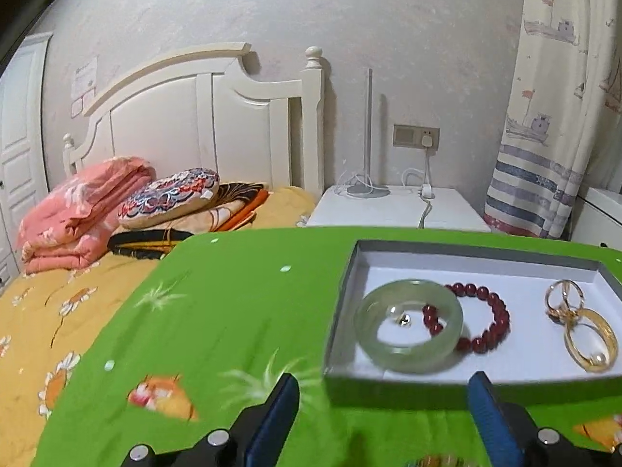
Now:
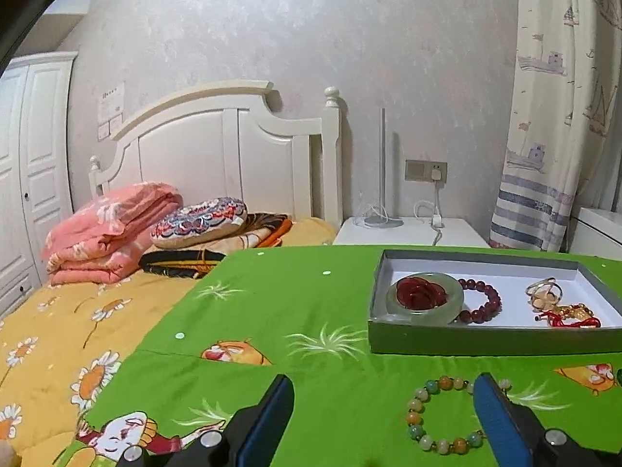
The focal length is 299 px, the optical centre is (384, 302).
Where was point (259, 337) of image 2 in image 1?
[191, 373]
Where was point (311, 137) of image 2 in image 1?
[291, 100]
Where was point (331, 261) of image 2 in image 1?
[294, 250]
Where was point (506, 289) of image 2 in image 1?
[513, 296]
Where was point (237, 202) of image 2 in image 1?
[208, 173]
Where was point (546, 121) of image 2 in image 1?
[553, 91]
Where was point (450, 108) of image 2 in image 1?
[445, 71]
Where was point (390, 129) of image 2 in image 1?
[377, 91]
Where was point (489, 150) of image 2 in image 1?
[486, 117]
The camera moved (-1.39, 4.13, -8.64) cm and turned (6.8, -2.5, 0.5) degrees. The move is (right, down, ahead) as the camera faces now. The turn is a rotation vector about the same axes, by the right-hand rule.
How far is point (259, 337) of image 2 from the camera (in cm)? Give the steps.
In image 1: (191, 373)
Lens distortion: too large to triangulate
Depth by eye ≈ 26.7 cm
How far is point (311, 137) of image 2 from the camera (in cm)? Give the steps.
In image 1: (291, 100)
Lens distortion: too large to triangulate
Depth by eye ≈ 104.4 cm
